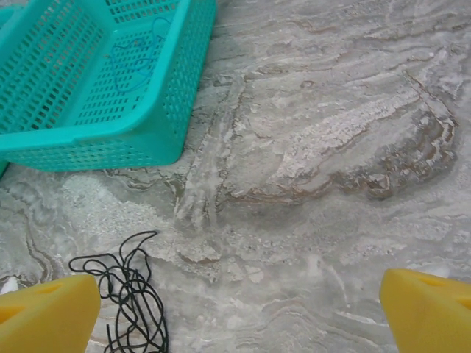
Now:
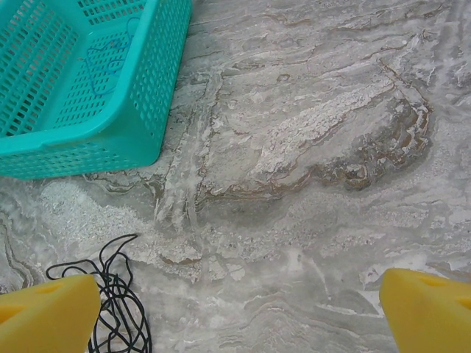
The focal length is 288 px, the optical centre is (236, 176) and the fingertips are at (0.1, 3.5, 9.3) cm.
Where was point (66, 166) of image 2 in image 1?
[90, 161]
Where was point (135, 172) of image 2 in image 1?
[155, 170]
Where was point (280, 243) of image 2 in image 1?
[300, 248]
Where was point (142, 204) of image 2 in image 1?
[162, 202]
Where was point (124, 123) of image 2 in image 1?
[152, 121]
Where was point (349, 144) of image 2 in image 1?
[372, 154]
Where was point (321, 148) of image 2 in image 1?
[344, 156]
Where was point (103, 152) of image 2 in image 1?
[128, 149]
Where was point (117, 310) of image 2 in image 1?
[135, 305]
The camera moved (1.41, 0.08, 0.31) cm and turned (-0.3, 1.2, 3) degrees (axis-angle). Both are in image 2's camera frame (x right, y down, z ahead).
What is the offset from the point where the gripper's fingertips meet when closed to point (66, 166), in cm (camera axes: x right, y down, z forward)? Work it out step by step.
Match in image 1: (90, 161)
Lens distortion: small
Without the rotation = (90, 161) rotated by (0.3, -1.2, -3) degrees = (82, 167)
Shift in x = 82 - 66 = 16 px
Pixels from centre = 82 - 236 = -154 px
Depth = (focal length * move right - pixels from centre * move ahead) / shift = (288 * 1.41 - (-154) * 0.31) / 16 = (406.08 - (-47.74)) / 16 = 453.82 / 16 = 28.4 cm
Right of the camera = (x - centre x) * depth / focal length = (66 - 236) * 28.4 / 288 = -16.8 cm
Down from the camera = (y - centre y) * depth / focal length = (166 - 176) * 28.4 / 288 = -1.0 cm
Offset = (right, down, depth) - fingertips = (-16.8, -1.0, 28.4) - (0.1, 3.5, 9.3) = (-16.9, -4.5, 19.1) cm
If I closed now, would that point be between the fingertips? no
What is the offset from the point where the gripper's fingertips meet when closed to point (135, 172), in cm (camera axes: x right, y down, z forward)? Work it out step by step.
Match in image 1: (155, 170)
Lens distortion: small, but there's too little parallax to triangulate reliably
Estimated depth: about 30.8 cm
Right of the camera = (x - centre x) * depth / focal length = (135 - 236) * 30.8 / 288 = -10.8 cm
Down from the camera = (y - centre y) * depth / focal length = (172 - 176) * 30.8 / 288 = -0.4 cm
Offset = (right, down, depth) - fingertips = (-10.8, -0.4, 30.8) - (0.1, 3.5, 9.3) = (-10.9, -3.9, 21.5) cm
If I closed now, would that point be between the fingertips? no
